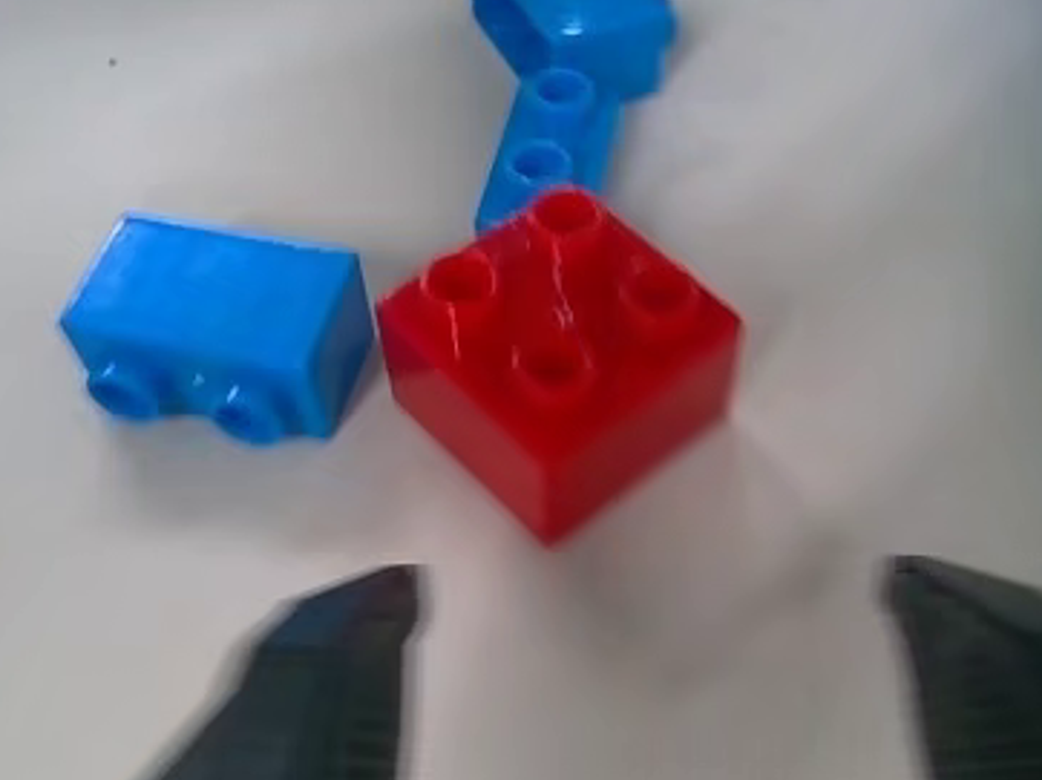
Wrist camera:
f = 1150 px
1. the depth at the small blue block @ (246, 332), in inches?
5.4 inches
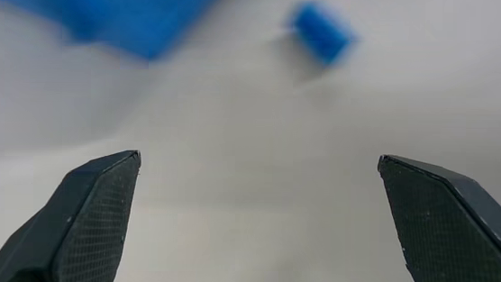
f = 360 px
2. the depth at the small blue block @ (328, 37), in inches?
6.5 inches
